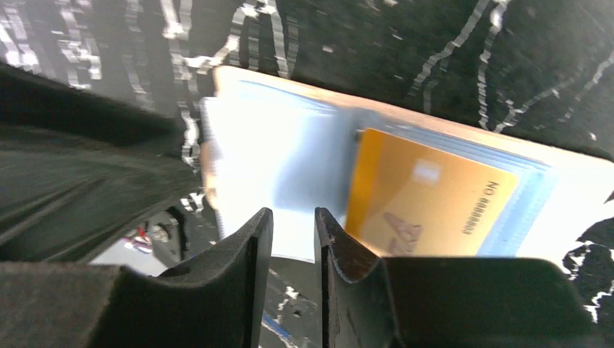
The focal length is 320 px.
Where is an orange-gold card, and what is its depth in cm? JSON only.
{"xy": [429, 197], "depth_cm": 12.1}
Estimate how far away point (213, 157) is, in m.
0.18
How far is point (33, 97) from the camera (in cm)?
12.2
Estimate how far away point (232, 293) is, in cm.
6.9
